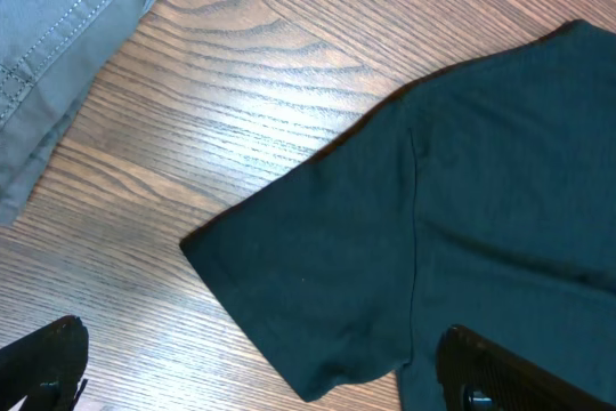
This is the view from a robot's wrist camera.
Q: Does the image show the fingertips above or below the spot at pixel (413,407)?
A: above
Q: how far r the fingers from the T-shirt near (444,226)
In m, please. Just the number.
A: 0.240
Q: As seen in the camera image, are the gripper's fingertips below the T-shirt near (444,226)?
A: yes
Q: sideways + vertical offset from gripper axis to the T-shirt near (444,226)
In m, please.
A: right by 0.141 / down by 0.069
